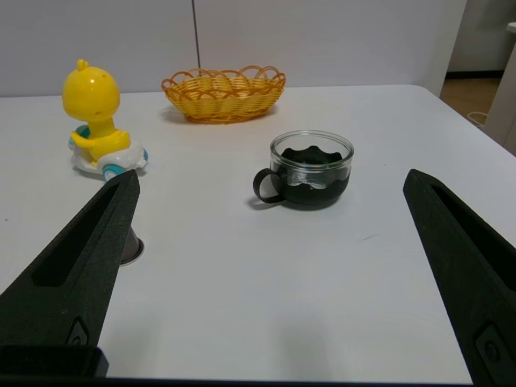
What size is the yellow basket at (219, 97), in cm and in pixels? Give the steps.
True span ~ 16.3 cm
Opposite edges: (168, 98), (282, 92)
Span in pixels = sqrt((282 - 168)**2 + (98 - 92)**2) = 114 px
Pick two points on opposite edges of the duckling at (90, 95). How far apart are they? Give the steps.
True span ~ 9.6 cm
Opposite edges: (81, 59), (105, 153)
Span in pixels = sqrt((105 - 81)**2 + (153 - 59)**2) = 97 px
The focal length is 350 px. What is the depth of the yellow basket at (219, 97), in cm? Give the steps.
Distance from the camera = focal length * true span / span in pixels = 350 * 16.3 / 114 = 50.0 cm
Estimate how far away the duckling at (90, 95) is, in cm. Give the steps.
Distance from the camera = focal length * true span / span in pixels = 350 * 9.6 / 97 = 34.6 cm
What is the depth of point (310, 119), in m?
0.515
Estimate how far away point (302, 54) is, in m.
0.600
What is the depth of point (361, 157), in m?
0.414
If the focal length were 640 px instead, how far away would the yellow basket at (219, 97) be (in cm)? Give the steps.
Distance from the camera = focal length * true span / span in pixels = 640 * 16.3 / 114 = 91.5 cm
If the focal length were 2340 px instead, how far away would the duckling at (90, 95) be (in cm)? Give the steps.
Distance from the camera = focal length * true span / span in pixels = 2340 * 9.6 / 97 = 231.6 cm
